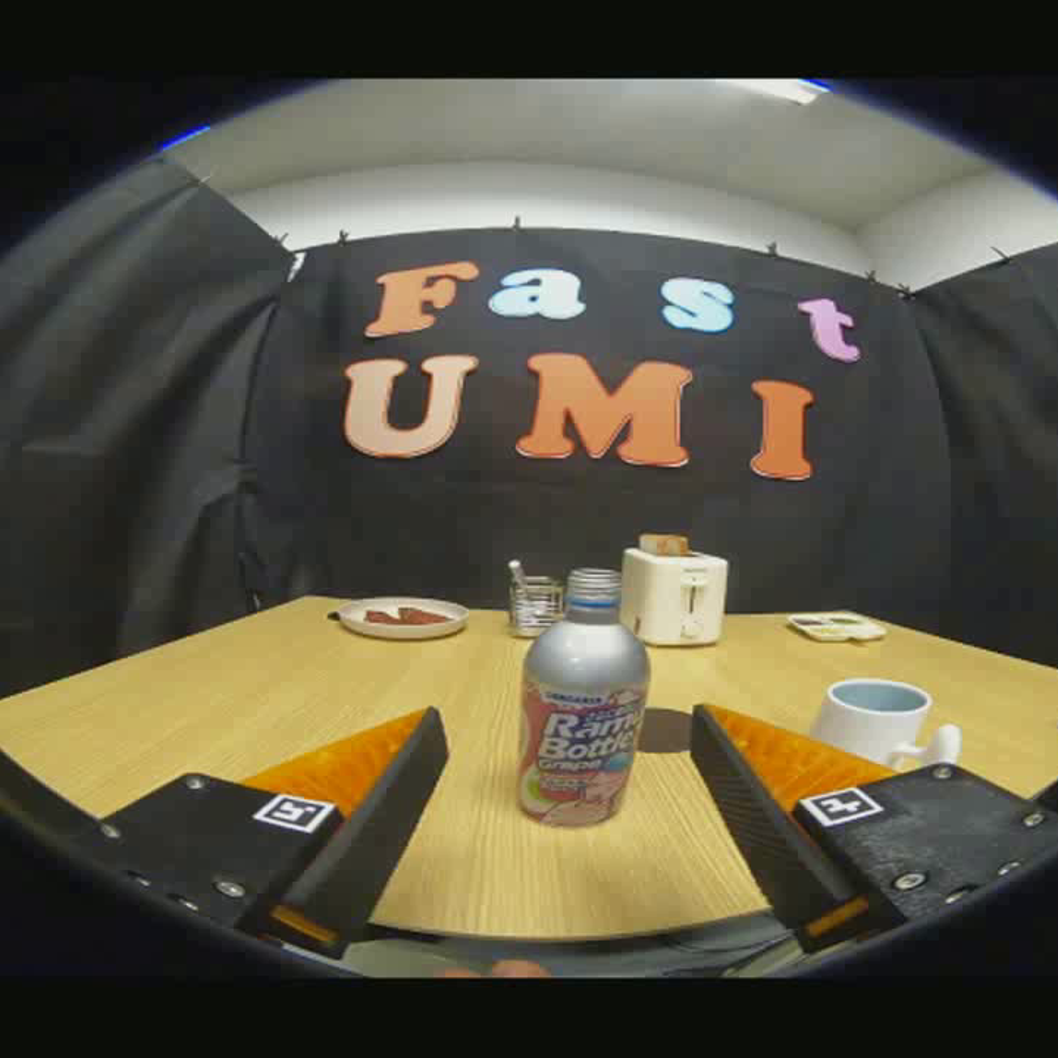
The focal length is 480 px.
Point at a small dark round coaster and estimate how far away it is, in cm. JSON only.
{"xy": [666, 725], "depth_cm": 35.5}
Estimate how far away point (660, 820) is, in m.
0.212
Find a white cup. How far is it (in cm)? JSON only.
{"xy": [863, 717], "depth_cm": 18.8}
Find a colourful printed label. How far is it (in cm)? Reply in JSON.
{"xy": [581, 725], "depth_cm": 19.6}
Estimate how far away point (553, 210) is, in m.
0.970
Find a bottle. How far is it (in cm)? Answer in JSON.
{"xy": [588, 663], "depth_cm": 19.8}
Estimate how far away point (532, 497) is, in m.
0.849
